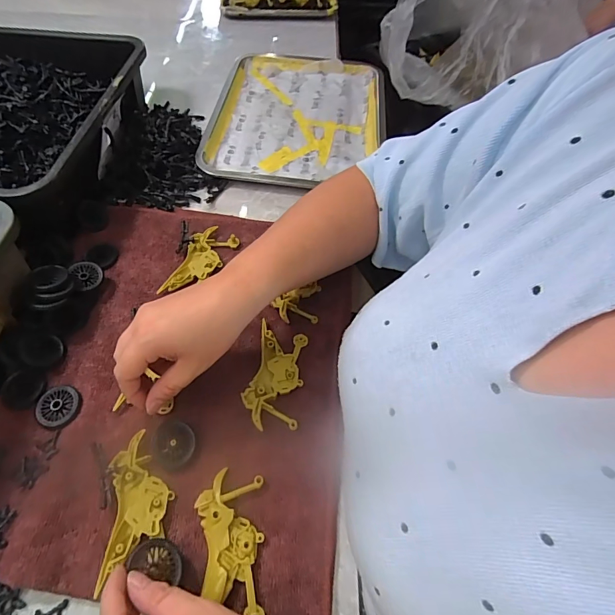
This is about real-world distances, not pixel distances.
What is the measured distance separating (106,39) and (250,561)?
690 millimetres

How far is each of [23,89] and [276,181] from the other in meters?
0.406

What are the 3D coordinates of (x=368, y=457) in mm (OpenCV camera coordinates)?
(35, 94, 267)

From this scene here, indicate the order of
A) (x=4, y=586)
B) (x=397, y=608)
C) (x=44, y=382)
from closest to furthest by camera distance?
1. (x=397, y=608)
2. (x=4, y=586)
3. (x=44, y=382)

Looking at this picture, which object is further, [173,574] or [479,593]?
[173,574]

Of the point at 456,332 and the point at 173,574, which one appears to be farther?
the point at 173,574

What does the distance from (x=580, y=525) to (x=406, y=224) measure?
0.811 feet

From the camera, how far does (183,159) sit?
1.681ft

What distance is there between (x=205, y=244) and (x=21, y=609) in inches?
13.63

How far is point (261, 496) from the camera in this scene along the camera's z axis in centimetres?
32.5

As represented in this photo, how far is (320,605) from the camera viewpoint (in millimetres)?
294

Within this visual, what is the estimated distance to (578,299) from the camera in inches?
7.86

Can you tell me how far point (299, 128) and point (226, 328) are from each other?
42.6 centimetres

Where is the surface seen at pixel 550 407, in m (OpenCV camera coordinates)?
(0.106, 0.043, 0.198)

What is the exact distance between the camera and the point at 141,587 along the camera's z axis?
25.2cm

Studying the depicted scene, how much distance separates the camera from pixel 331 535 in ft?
1.052

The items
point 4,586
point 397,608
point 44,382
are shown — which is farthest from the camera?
point 44,382

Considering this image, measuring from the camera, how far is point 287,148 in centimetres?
57.4

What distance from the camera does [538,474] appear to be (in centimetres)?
19.5

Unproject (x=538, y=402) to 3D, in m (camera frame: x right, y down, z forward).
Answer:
(0.103, 0.042, 0.202)

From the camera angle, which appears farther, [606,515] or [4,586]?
[4,586]

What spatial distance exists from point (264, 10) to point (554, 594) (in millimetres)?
1000

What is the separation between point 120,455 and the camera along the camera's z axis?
1.029 feet
